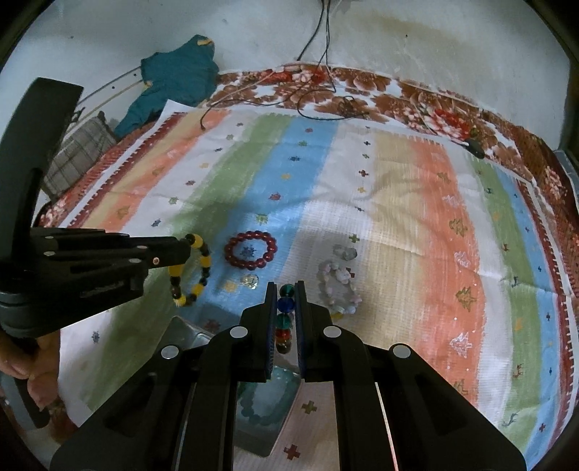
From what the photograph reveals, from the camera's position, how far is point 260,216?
0.35 metres

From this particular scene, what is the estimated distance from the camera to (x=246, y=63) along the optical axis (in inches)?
30.36

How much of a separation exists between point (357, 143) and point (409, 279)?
338 millimetres

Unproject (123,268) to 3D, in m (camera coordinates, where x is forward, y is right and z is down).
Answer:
(0.079, -0.075, 0.014)

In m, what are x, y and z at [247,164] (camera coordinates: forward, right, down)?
(0.435, -0.085, -0.148)

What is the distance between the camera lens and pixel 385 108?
1.875 feet

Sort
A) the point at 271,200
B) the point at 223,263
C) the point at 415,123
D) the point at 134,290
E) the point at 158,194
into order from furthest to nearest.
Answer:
1. the point at 415,123
2. the point at 158,194
3. the point at 271,200
4. the point at 223,263
5. the point at 134,290

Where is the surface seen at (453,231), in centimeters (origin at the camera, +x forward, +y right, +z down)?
(30.6, 28.1, -0.9)

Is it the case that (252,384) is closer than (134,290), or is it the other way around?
(134,290)

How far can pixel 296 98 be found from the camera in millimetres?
636

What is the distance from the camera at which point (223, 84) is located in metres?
0.74

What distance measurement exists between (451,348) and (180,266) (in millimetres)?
322

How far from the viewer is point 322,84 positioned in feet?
2.24

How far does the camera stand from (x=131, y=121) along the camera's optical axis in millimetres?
622

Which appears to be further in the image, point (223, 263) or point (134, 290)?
point (223, 263)

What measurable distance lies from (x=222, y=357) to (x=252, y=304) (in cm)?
21.2

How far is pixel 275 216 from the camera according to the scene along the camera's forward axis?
34.6 centimetres

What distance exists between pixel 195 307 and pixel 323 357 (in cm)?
24.2

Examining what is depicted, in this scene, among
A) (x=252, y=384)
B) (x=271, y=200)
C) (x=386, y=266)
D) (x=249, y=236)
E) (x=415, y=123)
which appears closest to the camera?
(x=252, y=384)

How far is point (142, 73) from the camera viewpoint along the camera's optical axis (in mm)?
708

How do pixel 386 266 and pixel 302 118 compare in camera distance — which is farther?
pixel 302 118

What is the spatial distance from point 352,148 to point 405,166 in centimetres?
12.4

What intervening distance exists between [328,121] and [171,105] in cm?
58.5
